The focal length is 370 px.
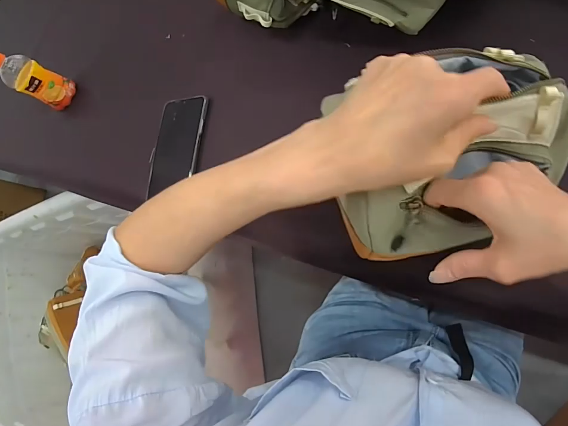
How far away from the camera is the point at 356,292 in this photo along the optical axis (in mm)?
563

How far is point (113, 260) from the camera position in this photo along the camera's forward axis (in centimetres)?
26.6

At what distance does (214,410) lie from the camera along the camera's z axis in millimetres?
252

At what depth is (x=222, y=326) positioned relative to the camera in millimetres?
918

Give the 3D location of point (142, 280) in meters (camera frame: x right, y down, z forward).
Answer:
(-0.109, 0.048, 0.264)

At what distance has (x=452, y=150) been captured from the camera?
20.1 cm

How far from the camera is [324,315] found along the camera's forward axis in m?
0.562

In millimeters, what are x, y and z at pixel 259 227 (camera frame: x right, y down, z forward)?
(-42, 24, 628)

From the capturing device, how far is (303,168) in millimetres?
208

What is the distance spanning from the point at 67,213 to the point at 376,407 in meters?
0.816

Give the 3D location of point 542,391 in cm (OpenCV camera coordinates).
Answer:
(84.7, 56.5, 87.7)

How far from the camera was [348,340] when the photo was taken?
51.2cm

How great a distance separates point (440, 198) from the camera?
0.237 m
